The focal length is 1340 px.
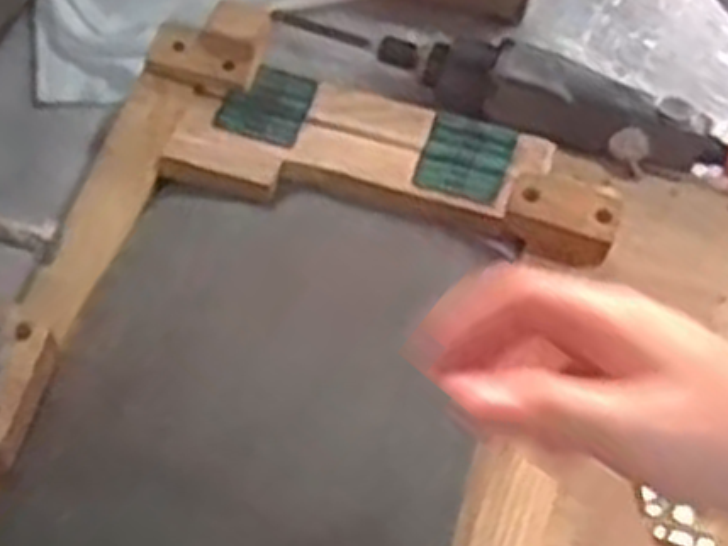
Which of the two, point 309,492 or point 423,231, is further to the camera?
point 423,231

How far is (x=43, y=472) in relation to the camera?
623 mm

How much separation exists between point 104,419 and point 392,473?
0.14 metres

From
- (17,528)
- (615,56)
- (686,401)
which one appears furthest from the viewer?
(615,56)

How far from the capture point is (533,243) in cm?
73.1

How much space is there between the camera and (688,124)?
0.80m

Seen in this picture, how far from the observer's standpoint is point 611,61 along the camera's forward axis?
2.849 ft

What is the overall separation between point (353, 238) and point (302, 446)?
12.5 cm

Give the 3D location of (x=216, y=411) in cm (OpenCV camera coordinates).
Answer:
(-7.2, 6.8, 65.1)

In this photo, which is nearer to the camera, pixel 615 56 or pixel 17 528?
pixel 17 528

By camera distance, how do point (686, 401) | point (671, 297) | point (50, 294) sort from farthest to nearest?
point (671, 297), point (50, 294), point (686, 401)

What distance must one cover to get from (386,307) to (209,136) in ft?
0.47

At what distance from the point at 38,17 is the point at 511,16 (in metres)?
0.31

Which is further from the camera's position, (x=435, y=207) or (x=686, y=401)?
(x=435, y=207)

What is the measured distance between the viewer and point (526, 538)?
0.64 metres

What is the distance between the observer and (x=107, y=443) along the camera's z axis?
0.63 metres

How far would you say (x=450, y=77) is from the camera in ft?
2.69

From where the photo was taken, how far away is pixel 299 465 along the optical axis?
0.64 meters

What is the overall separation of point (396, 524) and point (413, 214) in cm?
17.6

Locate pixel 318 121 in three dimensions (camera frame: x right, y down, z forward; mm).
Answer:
(-26, -87, 762)

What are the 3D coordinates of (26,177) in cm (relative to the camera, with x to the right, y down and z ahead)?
(-20.4, -5.8, 79.2)

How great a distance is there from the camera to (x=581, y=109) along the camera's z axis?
2.634 ft

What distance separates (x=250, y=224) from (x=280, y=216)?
1.8cm
